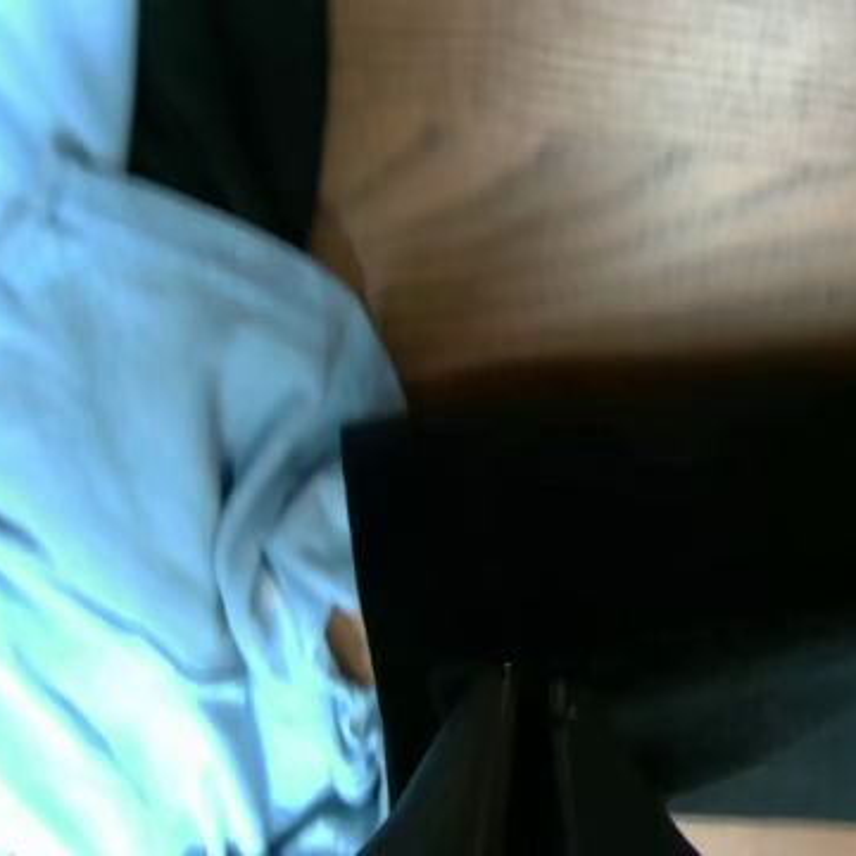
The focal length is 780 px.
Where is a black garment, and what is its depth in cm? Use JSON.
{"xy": [231, 105], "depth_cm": 17.5}
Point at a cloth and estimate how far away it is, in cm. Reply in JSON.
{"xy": [77, 367], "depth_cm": 18.1}
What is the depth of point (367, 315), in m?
0.211
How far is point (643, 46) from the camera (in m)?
0.184
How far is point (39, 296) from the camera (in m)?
0.176
